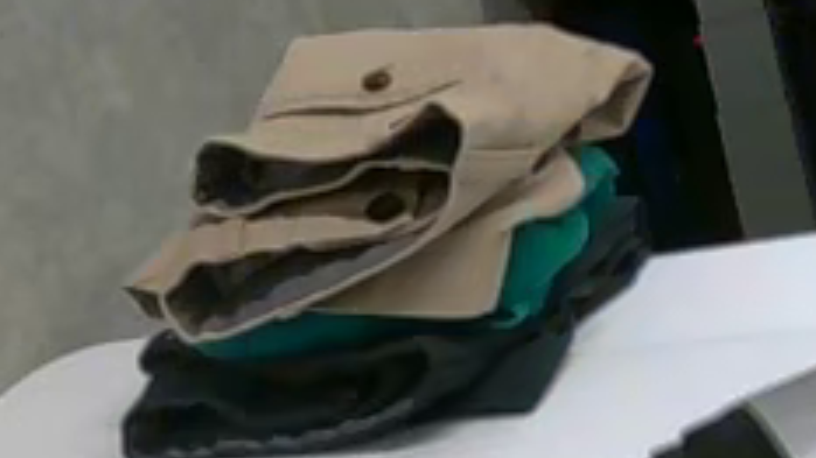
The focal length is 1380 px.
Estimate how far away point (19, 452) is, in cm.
83.0
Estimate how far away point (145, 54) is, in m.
1.154
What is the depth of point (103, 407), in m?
0.854
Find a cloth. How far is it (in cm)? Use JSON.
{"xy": [204, 410], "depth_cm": 69.3}
